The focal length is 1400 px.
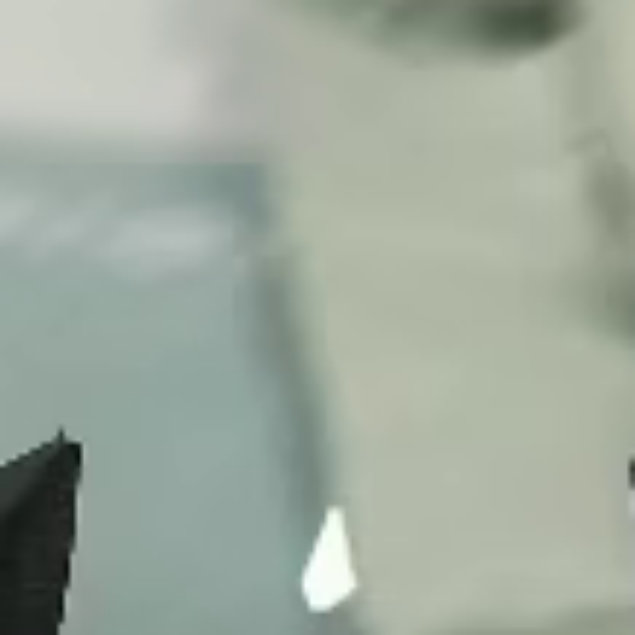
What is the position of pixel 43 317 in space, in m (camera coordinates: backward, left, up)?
(-0.253, 0.049, 0.000)

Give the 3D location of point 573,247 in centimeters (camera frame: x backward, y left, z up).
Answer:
(-28.1, -5.2, 1.4)

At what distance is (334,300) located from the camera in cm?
26.9

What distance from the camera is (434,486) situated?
0.969 ft

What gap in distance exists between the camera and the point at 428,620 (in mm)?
311

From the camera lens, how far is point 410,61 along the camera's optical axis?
254mm

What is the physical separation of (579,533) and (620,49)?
0.111m

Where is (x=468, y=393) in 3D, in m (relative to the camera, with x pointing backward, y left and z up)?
(-0.288, -0.031, -0.016)

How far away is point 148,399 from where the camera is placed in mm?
267

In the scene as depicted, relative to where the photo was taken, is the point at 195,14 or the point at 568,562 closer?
the point at 195,14

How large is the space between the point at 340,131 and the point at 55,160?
52 mm

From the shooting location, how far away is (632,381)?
0.982ft

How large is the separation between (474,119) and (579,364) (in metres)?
0.062

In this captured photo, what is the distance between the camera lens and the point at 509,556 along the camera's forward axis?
31.0 centimetres

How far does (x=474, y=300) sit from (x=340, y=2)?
68 millimetres

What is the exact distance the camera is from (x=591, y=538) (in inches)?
12.40

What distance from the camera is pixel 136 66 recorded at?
240 mm

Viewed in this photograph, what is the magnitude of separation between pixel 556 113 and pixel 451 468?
0.257 feet

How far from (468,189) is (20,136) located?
8.5 cm
